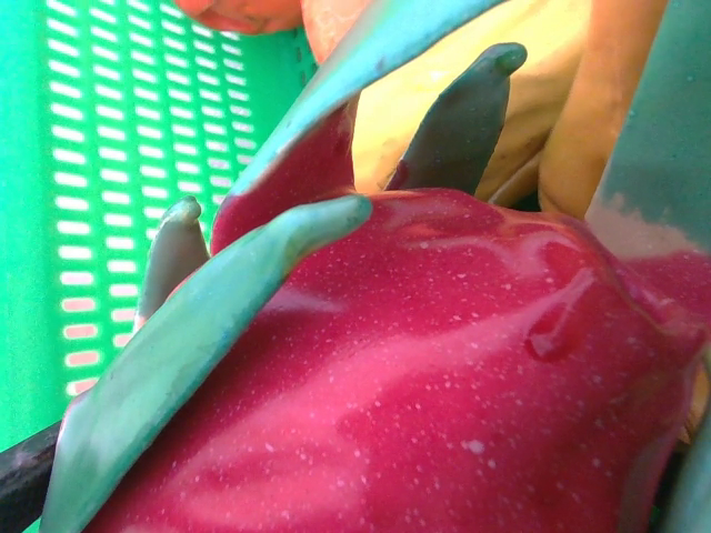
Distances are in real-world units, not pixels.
What's the spatial distance between the spot at pixel (173, 511) and the spot at pixel (420, 322)?
Answer: 4.7 cm.
Depth of the spot at pixel (302, 352) from the viewer?
Answer: 7.2 cm.
In this picture, how far from the camera is the spot at pixel (278, 337)?
Answer: 7.6 cm.
From the camera, how far is the spot at pixel (420, 322)?
Answer: 6.6 cm.
Does the gap between the lens and the spot at pixel (173, 511) exceed 10 cm?
Answer: Nope.
